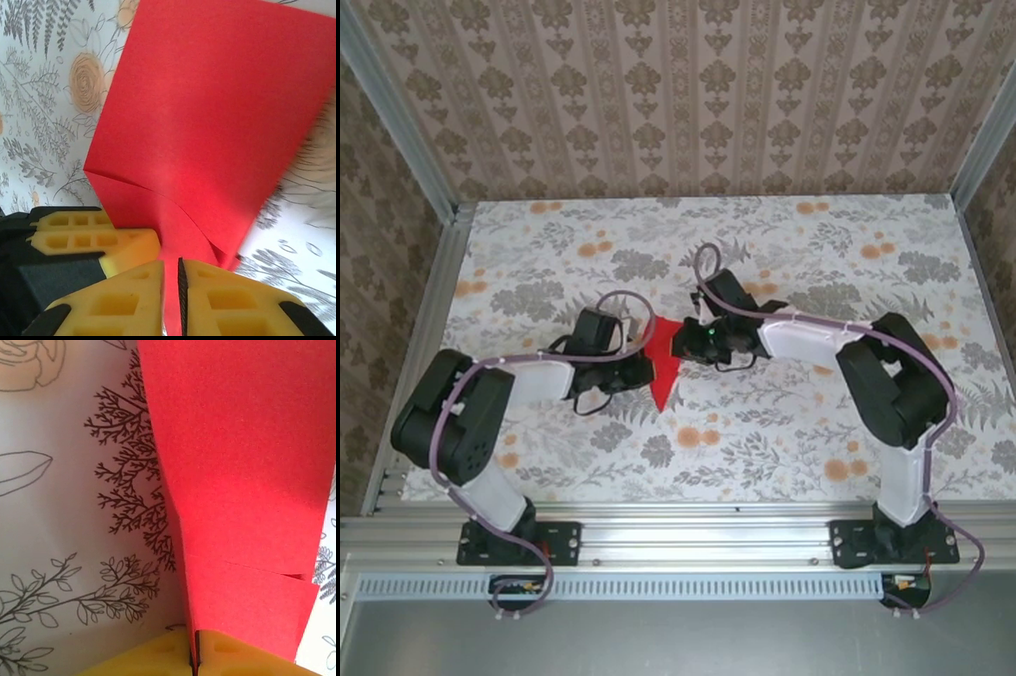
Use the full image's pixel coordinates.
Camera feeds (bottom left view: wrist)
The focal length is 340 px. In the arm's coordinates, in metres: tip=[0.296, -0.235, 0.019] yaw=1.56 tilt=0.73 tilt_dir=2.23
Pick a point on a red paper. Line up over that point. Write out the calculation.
Red paper: pixel (246, 462)
Going straight down, the gripper lands at: (183, 639)
Offset right in the image ≈ 0.021 m
Offset up in the image ≈ 0.053 m
Image right, in the arm's axes = (cos(yaw), sin(yaw)) = (cos(1.56), sin(1.56)) = (0.011, 1.000)
Image up, in the arm's axes = (-sin(yaw), cos(yaw)) = (-1.000, 0.011)
Move = offset right × image right + offset up × image up = 0.021 × (0.011, 1.000) + 0.053 × (-1.000, 0.011) = (-0.053, 0.022) m
Target = tip + move = (0.296, -0.235) + (-0.053, 0.022) = (0.243, -0.213) m
Distance to move = √((-0.053)² + 0.022²) = 0.057 m
Already lined up (within 0.02 m)? 0.057 ≥ 0.02, so no
